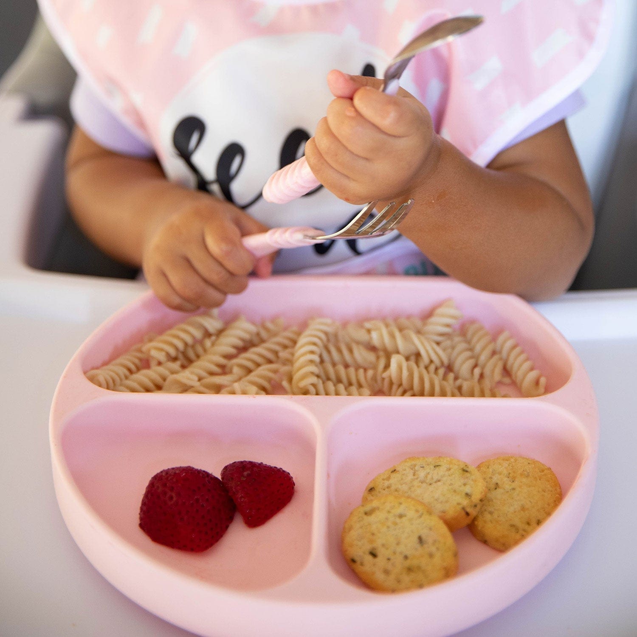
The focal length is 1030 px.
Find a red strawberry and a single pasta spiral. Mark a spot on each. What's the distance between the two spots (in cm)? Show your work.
Red strawberry: at (185, 509), depth ≈ 36.0 cm
Single pasta spiral: at (215, 356), depth ≈ 45.3 cm
Gap in the image plane ≈ 5.0 cm
Depth gap = 45.3 - 36.0 = 9.3 cm
Distance = sqrt(gap in the image plane^2 + depth gap^2) = sqrt(5.0^2 + 9.3^2) = 10.6 cm
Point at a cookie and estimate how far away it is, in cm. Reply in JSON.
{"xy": [435, 486], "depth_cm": 37.2}
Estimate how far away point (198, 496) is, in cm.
36.7
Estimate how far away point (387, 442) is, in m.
0.407
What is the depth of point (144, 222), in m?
0.530
